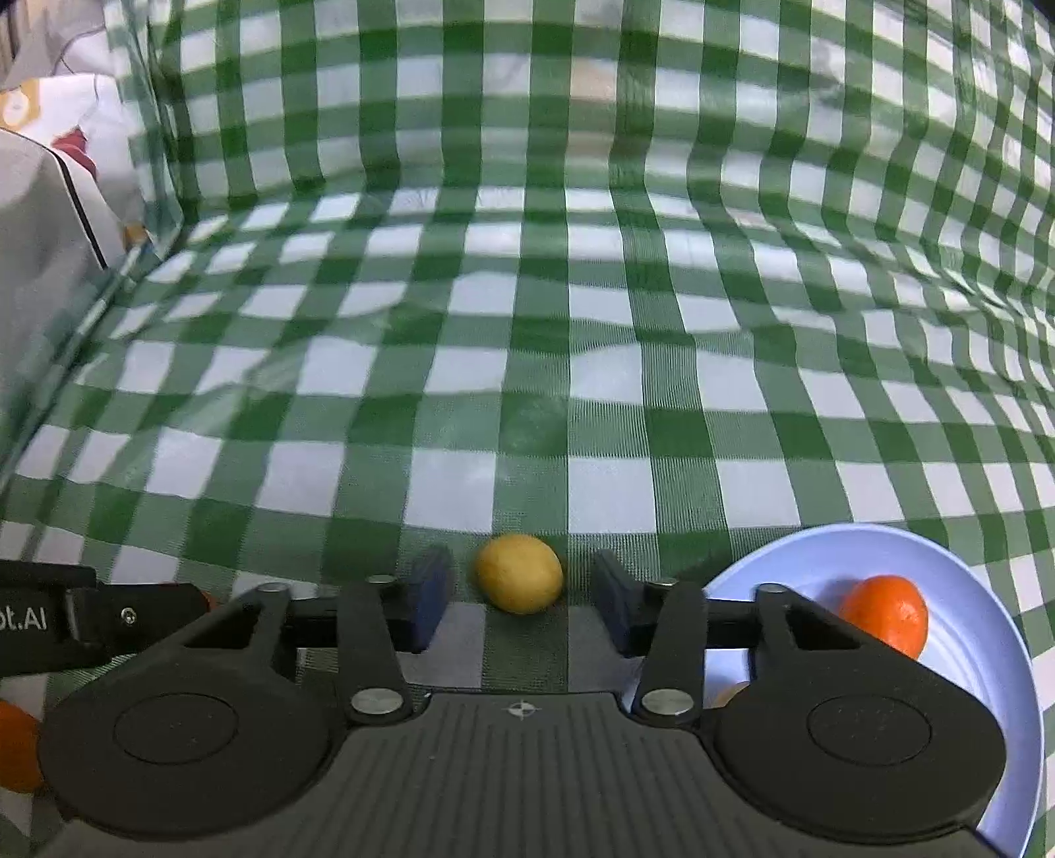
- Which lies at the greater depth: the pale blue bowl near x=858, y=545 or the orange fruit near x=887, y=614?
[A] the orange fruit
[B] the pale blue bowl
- [B]
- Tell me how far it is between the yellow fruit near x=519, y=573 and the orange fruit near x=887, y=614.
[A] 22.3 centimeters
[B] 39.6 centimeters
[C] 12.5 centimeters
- [C]
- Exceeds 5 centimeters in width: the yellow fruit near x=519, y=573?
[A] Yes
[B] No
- [B]
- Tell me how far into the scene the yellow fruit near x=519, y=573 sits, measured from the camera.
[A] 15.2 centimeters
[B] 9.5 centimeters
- [A]
